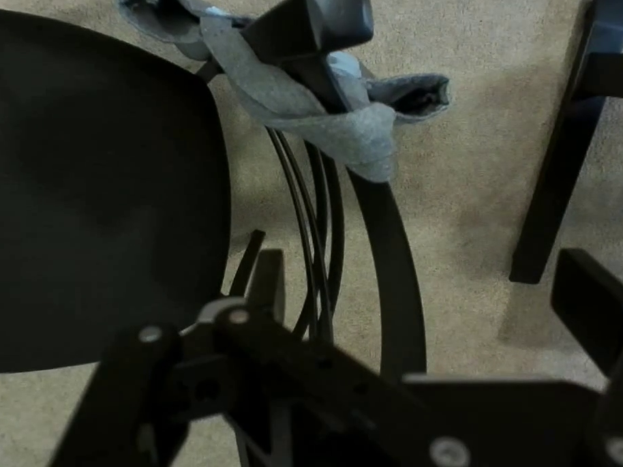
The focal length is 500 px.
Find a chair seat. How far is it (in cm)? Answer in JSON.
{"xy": [61, 166], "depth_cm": 59.3}
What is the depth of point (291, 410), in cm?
9.7
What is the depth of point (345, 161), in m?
0.24
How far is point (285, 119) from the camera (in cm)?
26.2
